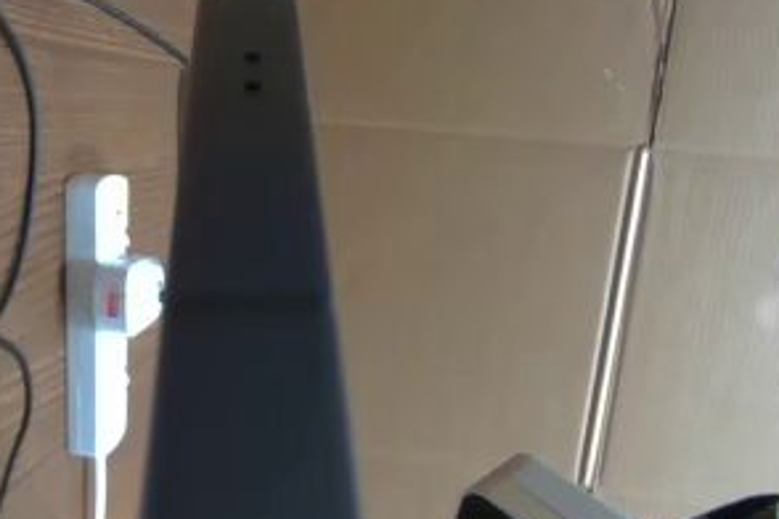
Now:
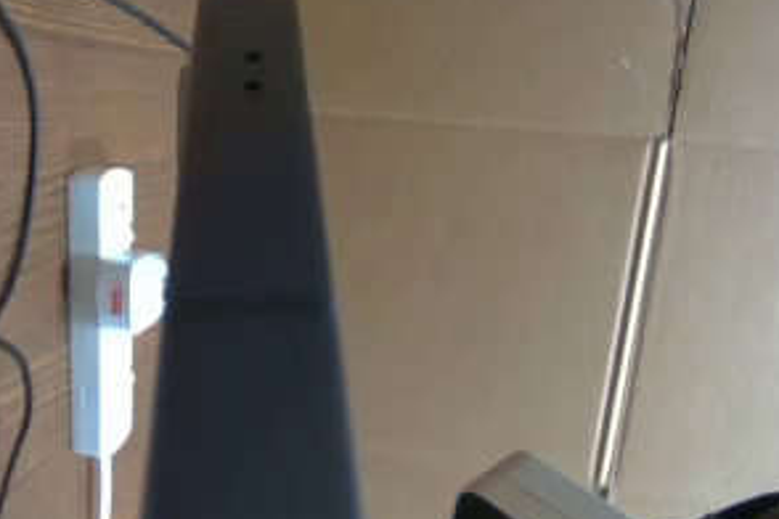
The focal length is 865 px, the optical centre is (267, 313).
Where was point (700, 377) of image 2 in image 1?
[682, 380]
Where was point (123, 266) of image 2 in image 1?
[119, 270]
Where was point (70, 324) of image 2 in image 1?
[67, 327]
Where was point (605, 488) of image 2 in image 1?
[590, 490]
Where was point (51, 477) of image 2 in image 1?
[48, 477]
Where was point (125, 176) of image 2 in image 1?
[121, 182]
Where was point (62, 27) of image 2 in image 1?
[61, 38]
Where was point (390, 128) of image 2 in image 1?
[379, 136]
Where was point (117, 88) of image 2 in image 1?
[113, 97]
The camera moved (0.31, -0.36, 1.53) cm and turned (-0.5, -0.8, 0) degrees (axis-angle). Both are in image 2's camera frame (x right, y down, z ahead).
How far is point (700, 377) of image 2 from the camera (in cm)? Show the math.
Match in image 1: (682, 380)
Lens distortion: small
Corrected for the turn = (682, 380) rotated by (0.5, 0.8, 0) degrees = (697, 373)
Shift in y = 373 - 377 = -4 px, too small to triangulate
Estimated depth ≈ 89.7 cm
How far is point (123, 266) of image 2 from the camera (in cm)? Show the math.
Match in image 1: (119, 270)
Lens distortion: small
Corrected for the turn = (119, 270) rotated by (0.5, 0.8, 0) degrees = (131, 263)
Shift in x = 131 - 123 = 8 px, too small to triangulate
Estimated depth ≈ 57.5 cm
